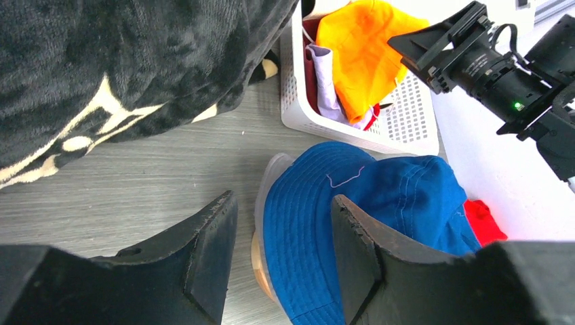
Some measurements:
forward reach from the fingertips to the blue hat near (393, 197) (cm): 5
the blue hat near (393, 197) sideways correction (cm; count right as positive): 9
